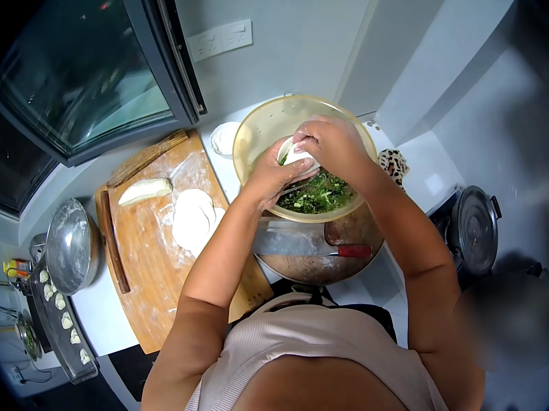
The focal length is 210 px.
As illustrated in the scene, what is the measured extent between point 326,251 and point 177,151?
1.925 feet

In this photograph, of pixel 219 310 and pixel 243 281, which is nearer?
pixel 219 310

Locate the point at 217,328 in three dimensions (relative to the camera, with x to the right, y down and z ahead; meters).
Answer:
(-0.088, 0.182, 0.268)

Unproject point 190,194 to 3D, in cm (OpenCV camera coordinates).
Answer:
(-26.3, -3.7, 62.6)

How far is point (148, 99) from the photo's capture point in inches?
25.78

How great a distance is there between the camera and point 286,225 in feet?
1.771

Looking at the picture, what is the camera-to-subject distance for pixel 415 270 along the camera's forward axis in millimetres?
258

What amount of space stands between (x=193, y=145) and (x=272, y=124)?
281 mm

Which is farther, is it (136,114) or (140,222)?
(136,114)

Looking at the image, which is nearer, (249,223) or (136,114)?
(249,223)

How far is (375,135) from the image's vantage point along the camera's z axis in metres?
0.752

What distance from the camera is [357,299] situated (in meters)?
1.249

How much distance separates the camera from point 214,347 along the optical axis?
0.747 feet

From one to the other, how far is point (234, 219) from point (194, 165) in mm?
419

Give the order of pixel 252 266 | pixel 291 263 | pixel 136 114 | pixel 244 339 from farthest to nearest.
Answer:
1. pixel 136 114
2. pixel 252 266
3. pixel 291 263
4. pixel 244 339

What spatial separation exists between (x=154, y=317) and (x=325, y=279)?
0.524m

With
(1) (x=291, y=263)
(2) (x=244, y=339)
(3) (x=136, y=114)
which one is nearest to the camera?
(2) (x=244, y=339)

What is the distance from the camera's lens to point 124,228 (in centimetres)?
58.5

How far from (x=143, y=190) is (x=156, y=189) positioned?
48 millimetres

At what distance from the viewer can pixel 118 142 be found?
0.577 metres

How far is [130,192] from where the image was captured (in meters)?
0.573

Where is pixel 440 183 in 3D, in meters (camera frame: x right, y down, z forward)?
(1.801, -0.263, 1.790)

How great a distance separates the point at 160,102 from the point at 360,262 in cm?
88.6
